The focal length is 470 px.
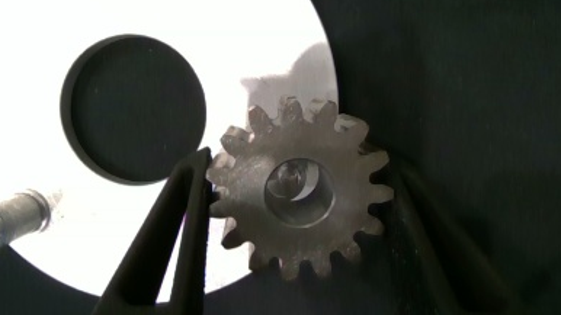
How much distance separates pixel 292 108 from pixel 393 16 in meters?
0.069

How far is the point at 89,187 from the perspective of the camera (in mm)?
158

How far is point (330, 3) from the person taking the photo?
15.3 cm

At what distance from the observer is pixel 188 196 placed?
0.108m

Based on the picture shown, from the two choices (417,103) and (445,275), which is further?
(417,103)

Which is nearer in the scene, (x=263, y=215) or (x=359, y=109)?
(x=263, y=215)

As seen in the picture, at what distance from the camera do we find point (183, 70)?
157 millimetres

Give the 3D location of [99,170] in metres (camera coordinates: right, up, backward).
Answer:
(-0.063, -0.005, -0.160)

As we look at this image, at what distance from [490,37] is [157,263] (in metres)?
0.125

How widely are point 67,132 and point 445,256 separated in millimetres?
125

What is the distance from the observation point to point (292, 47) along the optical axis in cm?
15.2

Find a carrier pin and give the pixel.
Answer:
(291,182)

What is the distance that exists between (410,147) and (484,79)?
1.23 inches

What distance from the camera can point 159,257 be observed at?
90 mm

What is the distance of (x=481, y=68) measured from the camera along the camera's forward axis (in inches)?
6.12

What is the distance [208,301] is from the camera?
16.8cm

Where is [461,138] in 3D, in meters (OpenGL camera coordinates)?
(0.059, 0.006, -0.159)

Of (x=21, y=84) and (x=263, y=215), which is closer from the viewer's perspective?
(x=263, y=215)
